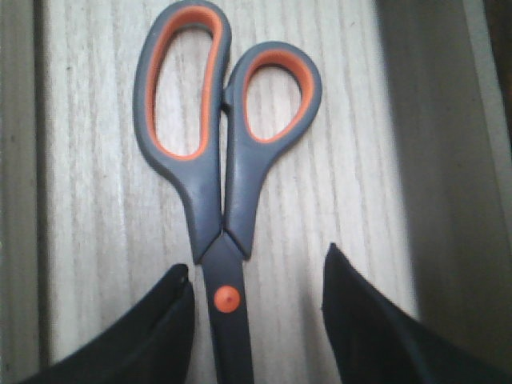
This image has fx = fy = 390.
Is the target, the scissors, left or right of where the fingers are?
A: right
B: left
B: left
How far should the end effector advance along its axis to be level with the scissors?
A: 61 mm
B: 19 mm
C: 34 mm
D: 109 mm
C: 34 mm
